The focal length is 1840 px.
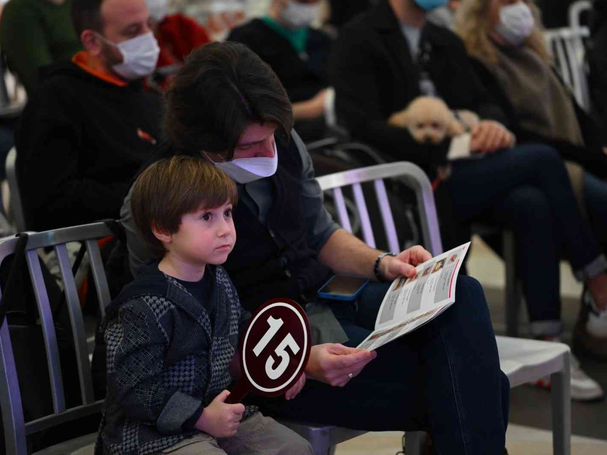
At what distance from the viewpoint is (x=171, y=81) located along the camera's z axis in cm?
365

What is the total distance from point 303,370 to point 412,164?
1.58 metres

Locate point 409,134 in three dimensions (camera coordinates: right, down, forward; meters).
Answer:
(0.37, -0.33, 6.52)

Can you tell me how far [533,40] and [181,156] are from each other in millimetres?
4310

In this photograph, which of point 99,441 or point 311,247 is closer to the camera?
point 99,441

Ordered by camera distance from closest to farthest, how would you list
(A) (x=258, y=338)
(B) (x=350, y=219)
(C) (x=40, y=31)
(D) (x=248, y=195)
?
(A) (x=258, y=338) → (D) (x=248, y=195) → (B) (x=350, y=219) → (C) (x=40, y=31)

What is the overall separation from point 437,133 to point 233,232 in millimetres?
3352

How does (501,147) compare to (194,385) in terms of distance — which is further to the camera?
(501,147)

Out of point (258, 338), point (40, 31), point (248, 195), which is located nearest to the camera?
point (258, 338)

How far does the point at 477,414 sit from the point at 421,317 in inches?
8.8

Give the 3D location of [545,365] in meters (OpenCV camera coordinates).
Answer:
(0.53, 0.30, 4.07)

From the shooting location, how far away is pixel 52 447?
3.50m

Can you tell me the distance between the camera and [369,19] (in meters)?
6.90

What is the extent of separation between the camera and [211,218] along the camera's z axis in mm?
3248

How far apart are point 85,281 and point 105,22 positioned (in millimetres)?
1257

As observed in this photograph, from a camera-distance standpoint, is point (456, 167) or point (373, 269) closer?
point (373, 269)

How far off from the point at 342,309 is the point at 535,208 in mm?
2482

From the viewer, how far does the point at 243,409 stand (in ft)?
10.2

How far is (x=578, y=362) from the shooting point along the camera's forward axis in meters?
6.24

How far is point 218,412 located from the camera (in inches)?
121

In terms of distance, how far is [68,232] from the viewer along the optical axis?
143 inches

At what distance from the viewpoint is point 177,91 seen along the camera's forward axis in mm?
3561

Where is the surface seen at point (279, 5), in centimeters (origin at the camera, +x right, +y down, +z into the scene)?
(-11, -104, 858)
